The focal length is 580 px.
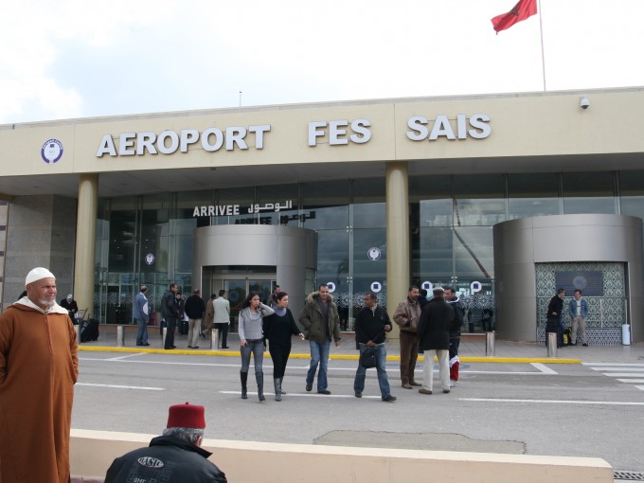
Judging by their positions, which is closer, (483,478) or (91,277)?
(483,478)

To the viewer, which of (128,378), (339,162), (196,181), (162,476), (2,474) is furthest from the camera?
(196,181)

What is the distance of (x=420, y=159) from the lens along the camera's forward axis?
64.3 ft

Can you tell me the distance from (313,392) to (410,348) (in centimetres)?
191

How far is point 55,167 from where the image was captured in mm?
21743

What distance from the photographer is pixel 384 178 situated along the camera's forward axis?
23.1 meters

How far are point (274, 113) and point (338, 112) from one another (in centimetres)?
227

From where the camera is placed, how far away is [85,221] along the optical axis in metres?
22.1

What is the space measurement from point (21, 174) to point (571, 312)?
67.1 feet

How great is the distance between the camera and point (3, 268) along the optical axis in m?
30.6

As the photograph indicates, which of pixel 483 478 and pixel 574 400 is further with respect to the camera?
pixel 574 400

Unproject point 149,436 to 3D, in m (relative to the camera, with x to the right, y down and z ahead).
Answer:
(-1.52, 1.72, 5.02)

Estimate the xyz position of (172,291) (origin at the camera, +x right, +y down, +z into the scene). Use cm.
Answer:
(-446, 149, 1706)

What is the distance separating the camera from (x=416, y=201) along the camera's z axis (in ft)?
76.5

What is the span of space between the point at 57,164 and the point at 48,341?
19.9m

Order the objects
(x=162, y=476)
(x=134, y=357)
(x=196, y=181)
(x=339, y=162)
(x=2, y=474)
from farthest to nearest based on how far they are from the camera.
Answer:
1. (x=196, y=181)
2. (x=339, y=162)
3. (x=134, y=357)
4. (x=2, y=474)
5. (x=162, y=476)

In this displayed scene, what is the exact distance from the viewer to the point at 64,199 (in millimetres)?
27999

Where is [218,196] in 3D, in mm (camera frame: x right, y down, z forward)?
(-4601, -1996, 25362)

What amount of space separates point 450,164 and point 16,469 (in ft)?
61.3

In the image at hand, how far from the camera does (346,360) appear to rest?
15253mm

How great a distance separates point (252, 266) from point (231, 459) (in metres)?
17.3

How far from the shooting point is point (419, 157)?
19.5 m

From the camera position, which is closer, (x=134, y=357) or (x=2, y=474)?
(x=2, y=474)
